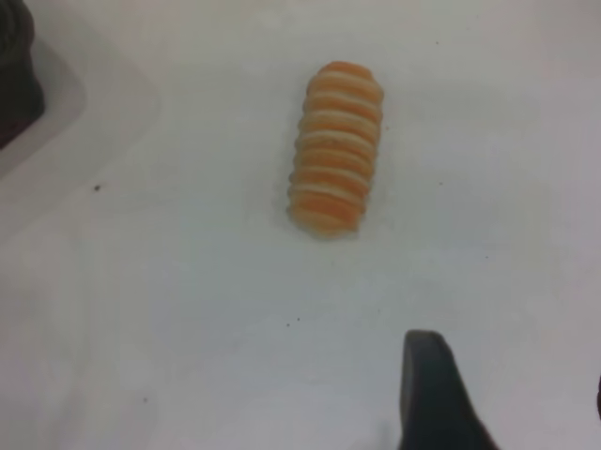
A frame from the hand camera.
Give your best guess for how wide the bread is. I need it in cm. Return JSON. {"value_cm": 6.3}
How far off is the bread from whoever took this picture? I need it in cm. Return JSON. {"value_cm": 42.2}
